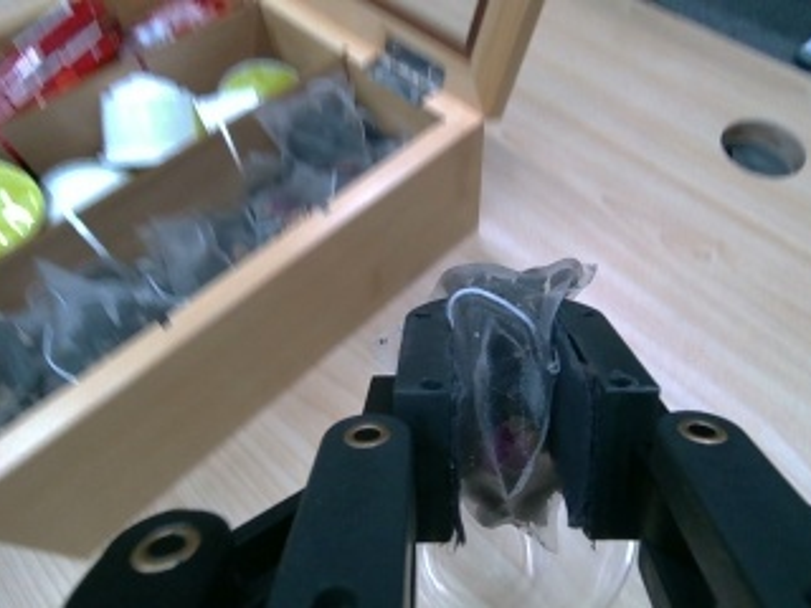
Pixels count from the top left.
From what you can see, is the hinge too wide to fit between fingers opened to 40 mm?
No.

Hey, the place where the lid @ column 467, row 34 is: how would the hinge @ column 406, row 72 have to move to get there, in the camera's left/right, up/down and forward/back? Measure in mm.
Right by 27 mm, up by 10 mm, back by 15 mm.

